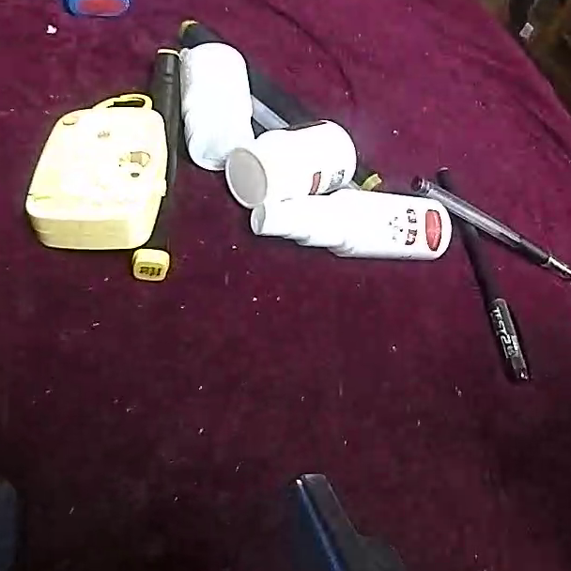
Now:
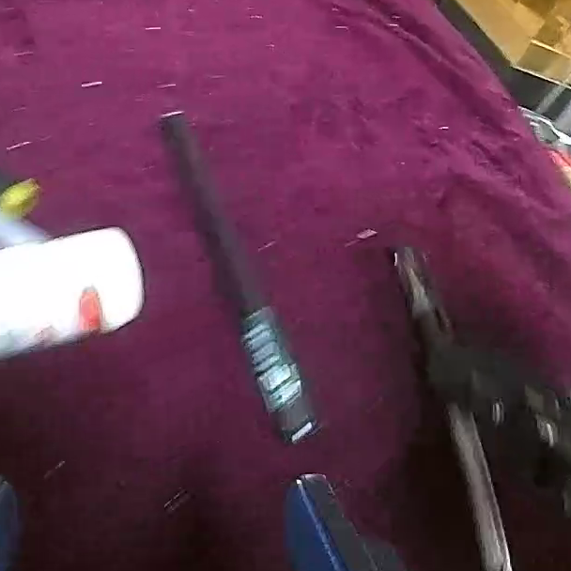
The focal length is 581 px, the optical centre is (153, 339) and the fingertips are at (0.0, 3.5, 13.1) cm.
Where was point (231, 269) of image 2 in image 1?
[481, 272]
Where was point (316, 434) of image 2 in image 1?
[529, 381]
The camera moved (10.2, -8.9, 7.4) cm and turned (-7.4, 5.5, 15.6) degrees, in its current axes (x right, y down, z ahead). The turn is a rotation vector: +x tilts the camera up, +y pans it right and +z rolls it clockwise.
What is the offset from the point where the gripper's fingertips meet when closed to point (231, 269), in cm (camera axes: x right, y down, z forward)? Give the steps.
Same point in image 1: (481, 272)
Lens distortion: too large to triangulate
Estimated depth: about 20.6 cm
Right of the camera = (x - centre x) * depth / focal length = (231 - 153) * 20.6 / 581 = 2.8 cm
Down from the camera = (y - centre y) * depth / focal length = (269 - 339) * 20.6 / 581 = -2.5 cm
Offset = (right, down, depth) - fingertips = (2.8, -2.5, 20.6) - (0.0, 3.5, 13.1) = (2.8, -6.0, 7.5) cm
Would closing now pinch that exact spot? no
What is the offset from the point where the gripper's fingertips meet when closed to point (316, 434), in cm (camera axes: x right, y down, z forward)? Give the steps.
Same point in image 1: (529, 381)
Lens distortion: significant, but it mostly cancels in the depth
Corrected for the turn = (529, 381) rotated by (7.4, -5.5, -15.6) degrees = (446, 216)
Disparity in y = 216 - 434 = -218 px
Pixels from centre = 216 - 339 = -123 px
Depth = (focal length * move down - pixels from centre * move ahead) / disparity = (581 * (-8.9) - (-123) * 7.4) / (-218) = (-5170.9 - (-910.2)) / (-218) = -4260.7 / (-218) = 19.5 cm
Right of the camera: about 5.7 cm
Down from the camera: about 3.3 cm
Offset = (right, down, depth) - fingertips = (5.7, 3.3, 19.5) - (0.0, 3.5, 13.1) = (5.7, -0.2, 6.4) cm
Would closing now pinch that exact spot? no
